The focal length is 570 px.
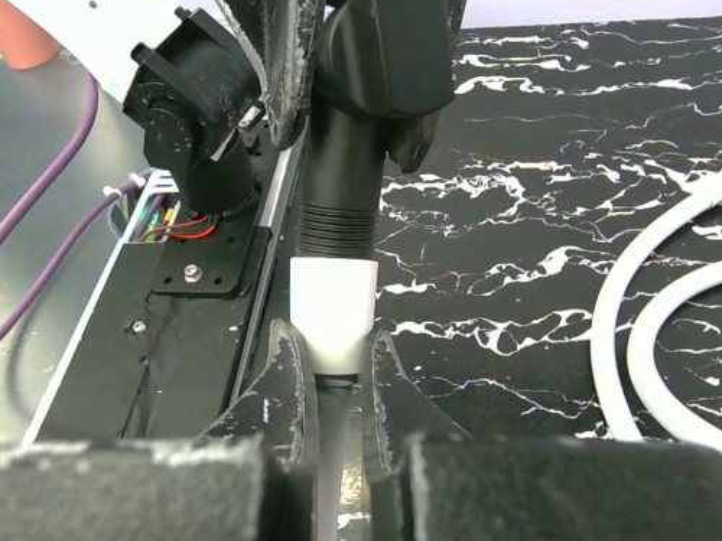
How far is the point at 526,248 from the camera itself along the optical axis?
1.363 ft

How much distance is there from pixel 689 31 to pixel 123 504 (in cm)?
67.2

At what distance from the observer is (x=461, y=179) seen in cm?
46.7

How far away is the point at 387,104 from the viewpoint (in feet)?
0.340

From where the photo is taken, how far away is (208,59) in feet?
1.190

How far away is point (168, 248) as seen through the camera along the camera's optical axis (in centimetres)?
44.2

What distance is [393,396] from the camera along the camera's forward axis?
9.6cm

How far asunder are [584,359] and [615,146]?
0.208m

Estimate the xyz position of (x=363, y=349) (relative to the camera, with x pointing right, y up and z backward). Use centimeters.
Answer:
(0.0, -1.9, -13.3)

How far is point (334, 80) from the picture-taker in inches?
4.49

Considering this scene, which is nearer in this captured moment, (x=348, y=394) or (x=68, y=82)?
(x=348, y=394)

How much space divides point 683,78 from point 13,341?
0.607 metres

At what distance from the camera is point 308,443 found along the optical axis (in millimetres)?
88

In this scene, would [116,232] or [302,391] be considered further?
[116,232]

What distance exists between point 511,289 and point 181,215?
0.871ft

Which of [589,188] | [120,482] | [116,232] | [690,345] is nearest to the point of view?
[120,482]

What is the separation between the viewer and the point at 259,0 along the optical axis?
0.518 feet

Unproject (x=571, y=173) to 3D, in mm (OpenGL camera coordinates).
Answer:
(169, 78, -456)

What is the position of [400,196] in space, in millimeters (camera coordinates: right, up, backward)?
(32, 60, -462)

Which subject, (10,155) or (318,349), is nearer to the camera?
(318,349)

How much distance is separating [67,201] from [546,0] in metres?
0.524

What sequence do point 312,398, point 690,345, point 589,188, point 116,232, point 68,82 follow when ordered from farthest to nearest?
1. point 68,82
2. point 116,232
3. point 589,188
4. point 690,345
5. point 312,398

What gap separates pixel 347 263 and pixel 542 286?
29.1 centimetres
